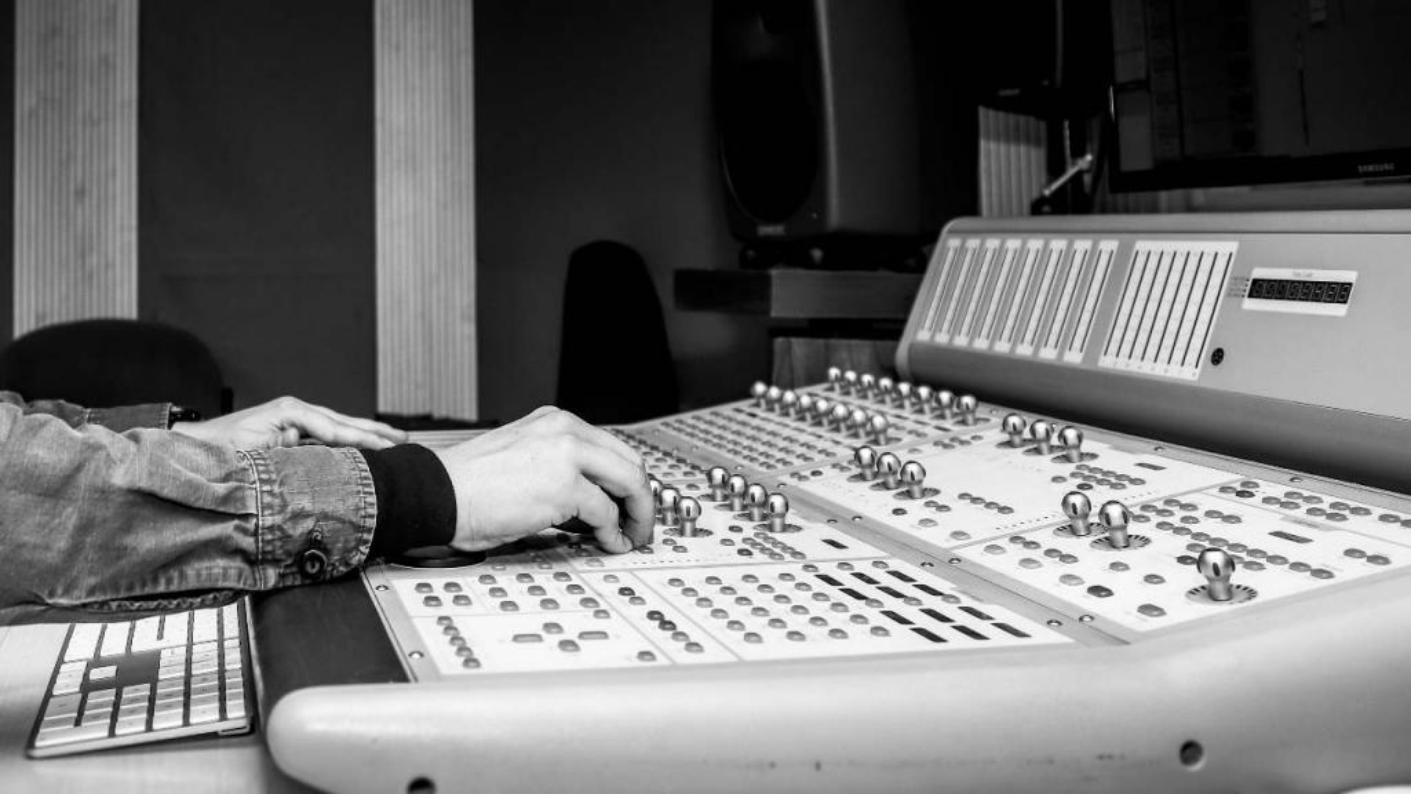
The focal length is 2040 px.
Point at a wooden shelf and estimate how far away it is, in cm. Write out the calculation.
Position in the image: (799, 294)
Edges: (674, 291), (915, 297)
Apparent span = √((915 − 674)² + (297 − 291)²) = 241 px
Real span ≈ 30.8 cm
Depth = focal length × real span ÷ apparent span = 2040 × 30.8 ÷ 241 = 260.7 cm
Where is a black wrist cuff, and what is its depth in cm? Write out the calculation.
Position in the image: (411, 499)
Edges: (403, 444), (416, 547)
Apparent span = √((416 − 403)² + (547 − 444)²) = 104 px
Real span ≈ 7.9 cm
Depth = focal length × real span ÷ apparent span = 2040 × 7.9 ÷ 104 = 155.0 cm
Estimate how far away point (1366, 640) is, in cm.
135.9
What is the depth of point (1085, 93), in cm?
253.1
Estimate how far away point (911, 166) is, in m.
2.729
